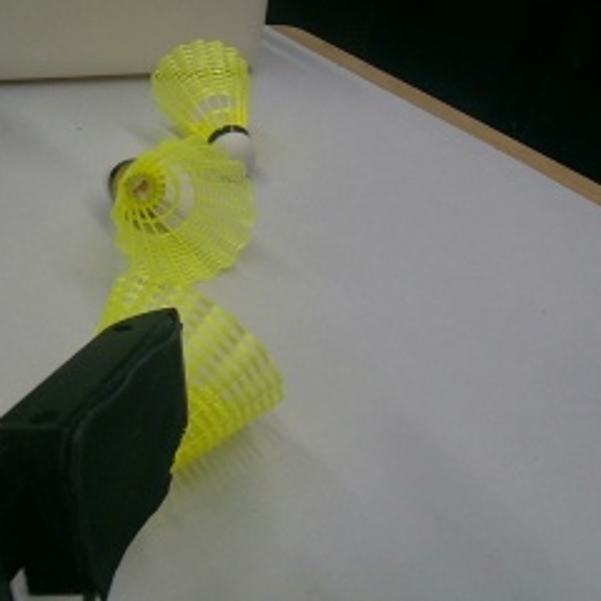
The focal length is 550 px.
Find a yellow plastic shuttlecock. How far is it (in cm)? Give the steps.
Pixel: (184, 206)
Edge pixels: (113, 212), (254, 212)
Apparent size = 254 - 113 = 141 px
Actual size ≈ 6.2 cm
Depth = focal length × actual size / apparent size = 550 × 6.2 / 141 = 24.2 cm
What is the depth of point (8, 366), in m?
0.191
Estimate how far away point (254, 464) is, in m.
0.183
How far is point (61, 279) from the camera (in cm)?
23.0
